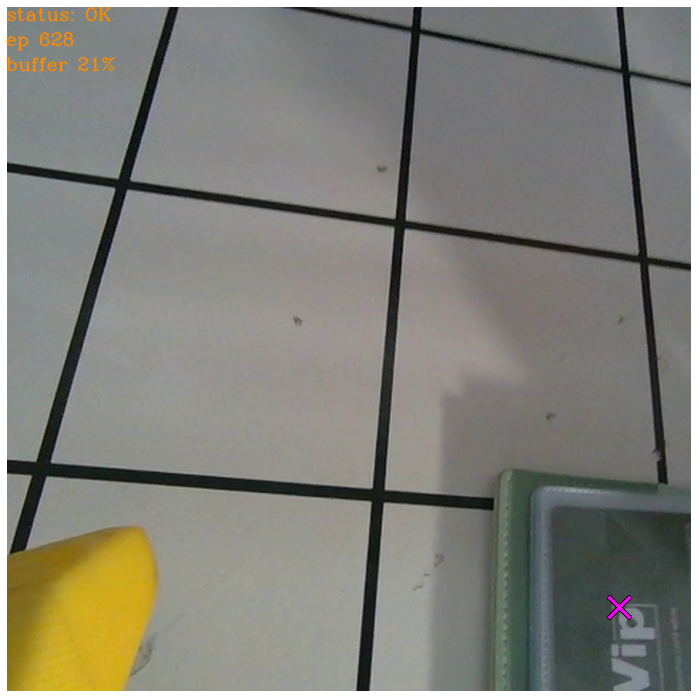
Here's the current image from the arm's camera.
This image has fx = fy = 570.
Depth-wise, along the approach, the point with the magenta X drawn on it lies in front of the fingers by 50 millimeters.
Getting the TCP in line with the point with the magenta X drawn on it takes 58 millimeters to the right and 74 millimeters down.
